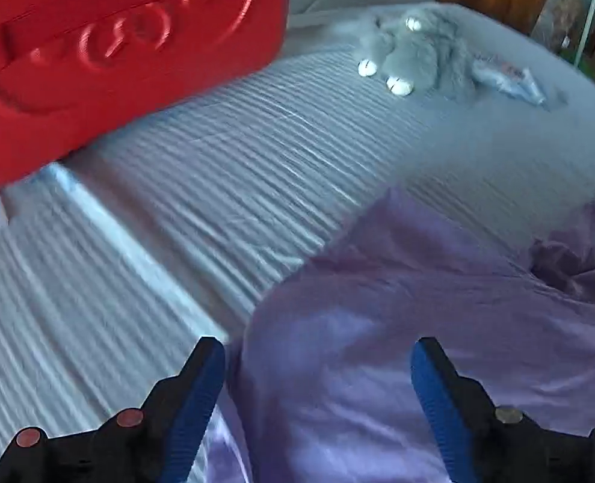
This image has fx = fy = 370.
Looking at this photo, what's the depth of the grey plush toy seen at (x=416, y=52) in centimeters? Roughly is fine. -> 32 cm
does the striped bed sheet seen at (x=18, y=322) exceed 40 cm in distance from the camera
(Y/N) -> N
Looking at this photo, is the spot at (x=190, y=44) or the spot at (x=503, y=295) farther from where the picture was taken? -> The spot at (x=190, y=44)
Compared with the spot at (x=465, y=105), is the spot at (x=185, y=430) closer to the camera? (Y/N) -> Y
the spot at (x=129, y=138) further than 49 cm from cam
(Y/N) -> N
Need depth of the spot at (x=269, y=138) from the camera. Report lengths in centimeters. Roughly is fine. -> 29 cm
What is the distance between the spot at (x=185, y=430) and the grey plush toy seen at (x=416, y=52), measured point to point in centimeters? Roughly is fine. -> 36 cm
